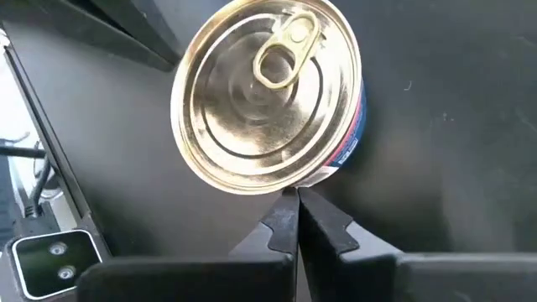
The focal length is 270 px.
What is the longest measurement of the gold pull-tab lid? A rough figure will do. 3 centimetres
